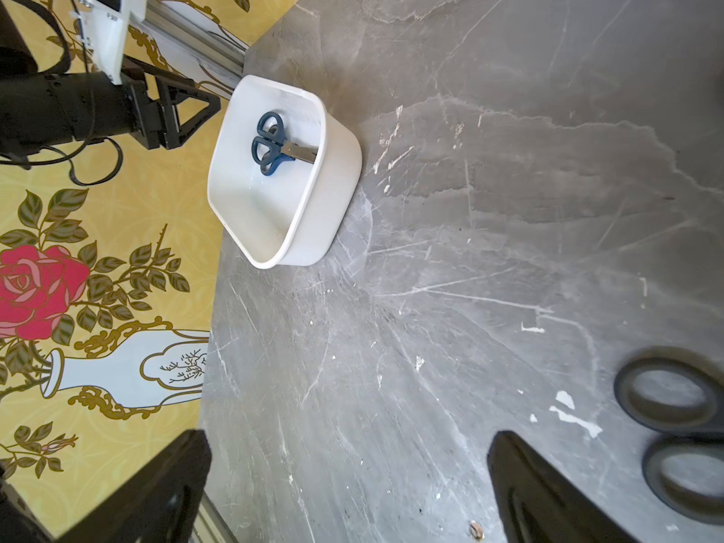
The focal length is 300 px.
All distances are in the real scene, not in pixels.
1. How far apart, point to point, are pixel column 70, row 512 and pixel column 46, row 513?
About 3.2 cm
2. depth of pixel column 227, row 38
About 51.0 cm
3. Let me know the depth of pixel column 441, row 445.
About 22.5 cm
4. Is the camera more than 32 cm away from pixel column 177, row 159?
Yes
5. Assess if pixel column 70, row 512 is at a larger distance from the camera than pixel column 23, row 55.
Yes
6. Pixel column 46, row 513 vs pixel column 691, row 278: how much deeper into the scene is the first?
About 27.3 cm
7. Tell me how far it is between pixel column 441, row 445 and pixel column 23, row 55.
About 44.5 cm
